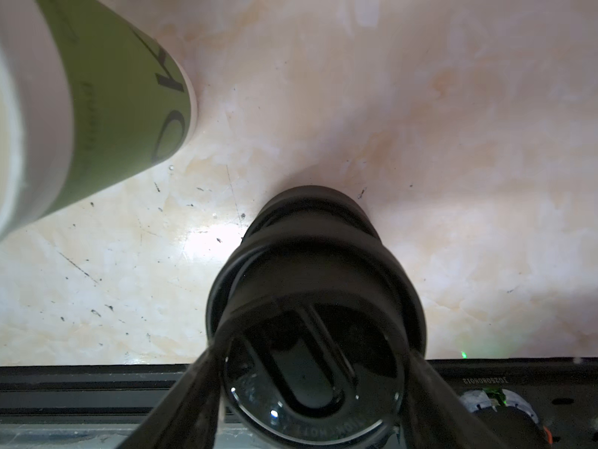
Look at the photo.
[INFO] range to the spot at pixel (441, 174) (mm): 154
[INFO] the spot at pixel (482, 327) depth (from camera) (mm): 189
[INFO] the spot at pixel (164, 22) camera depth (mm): 139
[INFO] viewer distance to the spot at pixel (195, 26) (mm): 138
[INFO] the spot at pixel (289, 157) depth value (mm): 158
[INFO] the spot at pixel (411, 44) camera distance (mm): 132
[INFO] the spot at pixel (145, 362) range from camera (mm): 229
